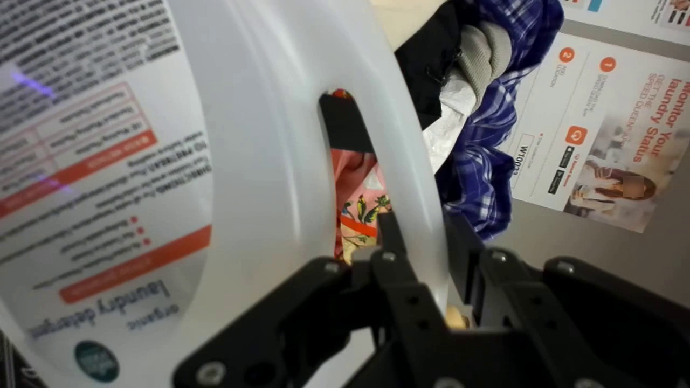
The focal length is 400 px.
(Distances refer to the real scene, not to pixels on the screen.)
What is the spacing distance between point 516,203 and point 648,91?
1.259ft

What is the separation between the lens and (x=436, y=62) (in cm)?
37.5

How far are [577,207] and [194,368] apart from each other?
3.672 feet

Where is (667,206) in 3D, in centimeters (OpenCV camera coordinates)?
(78.9, 2.9, 97.8)

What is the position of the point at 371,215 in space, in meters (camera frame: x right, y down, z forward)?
(0.023, 0.020, 0.389)

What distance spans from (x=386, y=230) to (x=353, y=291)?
0.037m

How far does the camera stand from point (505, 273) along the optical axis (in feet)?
0.385

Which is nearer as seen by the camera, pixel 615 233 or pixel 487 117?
pixel 487 117

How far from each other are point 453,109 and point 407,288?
330 millimetres

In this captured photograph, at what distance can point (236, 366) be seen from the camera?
0.083 meters

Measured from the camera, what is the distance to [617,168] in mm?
970

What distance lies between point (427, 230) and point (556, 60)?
0.954 meters

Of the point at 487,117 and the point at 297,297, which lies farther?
the point at 487,117

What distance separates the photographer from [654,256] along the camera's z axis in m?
1.021

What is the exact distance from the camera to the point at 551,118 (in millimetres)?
962

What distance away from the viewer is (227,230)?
0.438 feet

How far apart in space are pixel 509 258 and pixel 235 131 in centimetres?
9.8

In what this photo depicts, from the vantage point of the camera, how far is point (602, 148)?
0.961 metres

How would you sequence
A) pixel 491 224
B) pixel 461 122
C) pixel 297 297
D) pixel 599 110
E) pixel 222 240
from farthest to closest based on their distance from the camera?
pixel 599 110 → pixel 491 224 → pixel 461 122 → pixel 222 240 → pixel 297 297

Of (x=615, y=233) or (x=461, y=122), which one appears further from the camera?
(x=615, y=233)

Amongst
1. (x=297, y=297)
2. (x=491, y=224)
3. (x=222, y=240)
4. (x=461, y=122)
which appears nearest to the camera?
(x=297, y=297)

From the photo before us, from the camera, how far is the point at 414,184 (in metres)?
0.147

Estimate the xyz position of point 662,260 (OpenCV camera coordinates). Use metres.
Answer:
(0.810, 0.170, 1.022)
